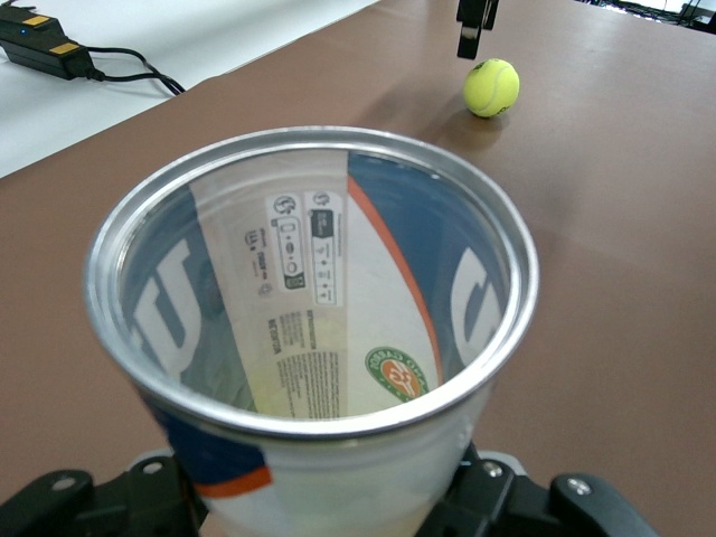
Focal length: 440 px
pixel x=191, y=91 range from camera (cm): 54
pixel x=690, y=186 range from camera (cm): 48
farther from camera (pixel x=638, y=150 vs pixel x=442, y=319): pixel x=638, y=150
